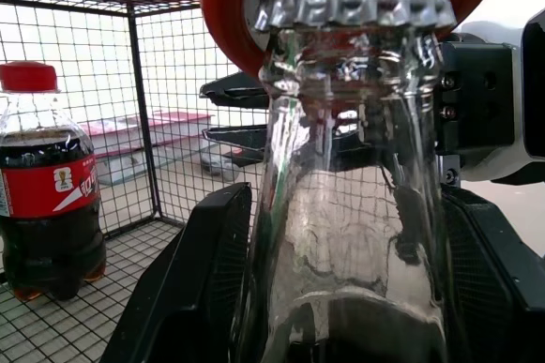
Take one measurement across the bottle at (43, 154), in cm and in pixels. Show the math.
Actual size ≈ 15.8 cm
Endpoints: (34, 61), (58, 298)
Size in the image = √((58 - 34)² + (298 - 61)²) = 238 px
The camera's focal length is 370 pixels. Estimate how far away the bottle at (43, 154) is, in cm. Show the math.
Depth = focal length · actual size / size in the image = 370 · 15.8 / 238 = 24.6 cm
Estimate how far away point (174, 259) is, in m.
0.066
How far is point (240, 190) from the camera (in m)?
0.090
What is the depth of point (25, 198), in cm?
21.9
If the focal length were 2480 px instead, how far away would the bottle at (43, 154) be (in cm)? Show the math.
Depth = focal length · actual size / size in the image = 2480 · 15.8 / 238 = 164.6 cm
